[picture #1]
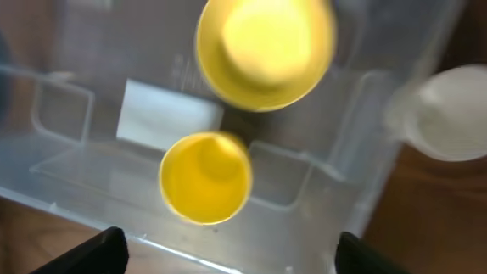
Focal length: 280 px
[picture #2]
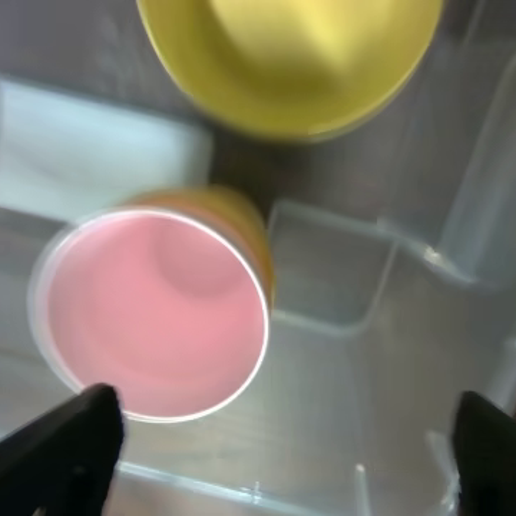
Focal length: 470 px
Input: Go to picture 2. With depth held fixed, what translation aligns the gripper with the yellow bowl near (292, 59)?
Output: Approximately 4 millimeters right and 65 millimeters up.
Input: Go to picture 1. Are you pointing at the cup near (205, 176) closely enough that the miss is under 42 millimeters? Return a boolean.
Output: false
